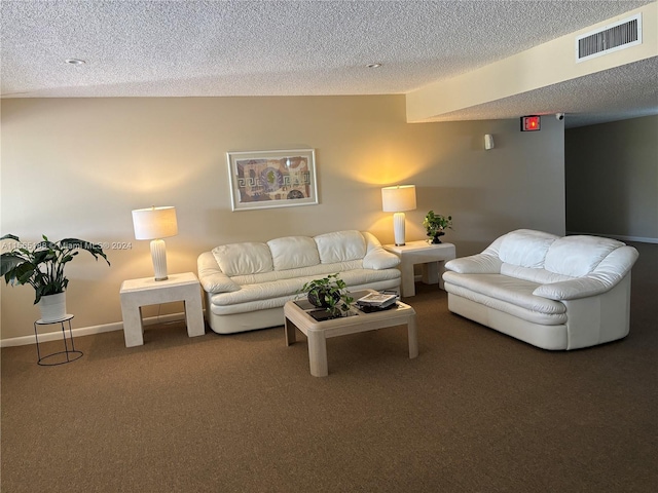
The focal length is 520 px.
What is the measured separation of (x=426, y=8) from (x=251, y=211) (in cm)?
334

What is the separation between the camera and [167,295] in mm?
4879

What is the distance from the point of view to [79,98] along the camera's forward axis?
5.11 meters

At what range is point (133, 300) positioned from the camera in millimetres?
4762

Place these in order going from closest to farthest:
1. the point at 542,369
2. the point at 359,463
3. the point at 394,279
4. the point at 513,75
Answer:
the point at 359,463, the point at 542,369, the point at 513,75, the point at 394,279

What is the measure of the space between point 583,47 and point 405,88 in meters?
2.47

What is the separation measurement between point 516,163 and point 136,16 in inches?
223

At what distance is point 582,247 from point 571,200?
20.7 ft

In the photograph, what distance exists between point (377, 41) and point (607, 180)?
23.9 feet

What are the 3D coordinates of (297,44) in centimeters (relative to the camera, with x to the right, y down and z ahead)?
(-22, -143, 367)

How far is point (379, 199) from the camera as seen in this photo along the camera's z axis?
21.3 ft

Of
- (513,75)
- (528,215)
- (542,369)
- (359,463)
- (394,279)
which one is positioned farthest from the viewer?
(528,215)

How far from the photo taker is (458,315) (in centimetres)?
510

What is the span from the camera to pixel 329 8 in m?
2.96

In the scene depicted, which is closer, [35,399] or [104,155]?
[35,399]

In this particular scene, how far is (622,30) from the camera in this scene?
3.45m

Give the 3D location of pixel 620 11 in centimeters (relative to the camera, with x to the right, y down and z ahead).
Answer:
(190, -153, 336)

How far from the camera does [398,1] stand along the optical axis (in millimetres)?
2914

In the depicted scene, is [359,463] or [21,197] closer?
[359,463]

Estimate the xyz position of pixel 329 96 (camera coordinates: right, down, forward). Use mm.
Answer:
(6, -1777, 6098)

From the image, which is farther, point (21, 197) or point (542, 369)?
point (21, 197)

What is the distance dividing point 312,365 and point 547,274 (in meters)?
2.26

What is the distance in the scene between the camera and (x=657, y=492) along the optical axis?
89.6 inches
